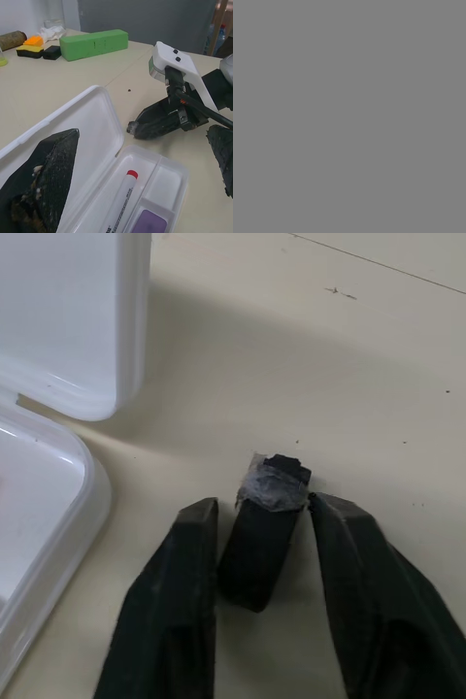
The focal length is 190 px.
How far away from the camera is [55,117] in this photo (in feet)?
0.561

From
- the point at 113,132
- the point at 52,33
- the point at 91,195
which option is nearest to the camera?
the point at 91,195

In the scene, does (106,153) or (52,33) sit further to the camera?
(52,33)

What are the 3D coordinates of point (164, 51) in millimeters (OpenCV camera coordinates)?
(49, -66, 193)

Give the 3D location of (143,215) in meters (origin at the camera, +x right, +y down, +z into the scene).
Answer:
(0.026, 0.095, 0.182)

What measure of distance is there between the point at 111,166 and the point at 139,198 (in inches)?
1.97

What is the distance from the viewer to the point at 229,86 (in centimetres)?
21.0

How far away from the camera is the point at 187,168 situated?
24.5 centimetres

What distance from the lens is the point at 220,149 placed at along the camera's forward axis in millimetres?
86

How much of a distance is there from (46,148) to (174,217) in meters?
0.174

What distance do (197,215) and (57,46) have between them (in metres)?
0.556

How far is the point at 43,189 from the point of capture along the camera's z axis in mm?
62

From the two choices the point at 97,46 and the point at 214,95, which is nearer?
the point at 214,95

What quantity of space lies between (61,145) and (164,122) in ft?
0.574

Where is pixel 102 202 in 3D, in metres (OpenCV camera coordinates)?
(-0.015, 0.092, 0.206)

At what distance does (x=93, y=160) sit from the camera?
0.218 meters

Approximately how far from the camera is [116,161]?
0.243 metres

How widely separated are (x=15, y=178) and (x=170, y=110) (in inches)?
7.82

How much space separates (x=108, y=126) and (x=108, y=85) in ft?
0.659

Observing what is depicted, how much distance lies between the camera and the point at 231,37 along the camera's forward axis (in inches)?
31.18

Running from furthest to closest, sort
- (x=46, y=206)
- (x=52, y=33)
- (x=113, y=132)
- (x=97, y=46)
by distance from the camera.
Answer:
(x=52, y=33), (x=97, y=46), (x=113, y=132), (x=46, y=206)

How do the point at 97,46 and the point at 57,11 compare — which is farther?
the point at 57,11

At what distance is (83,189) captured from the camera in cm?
20.5
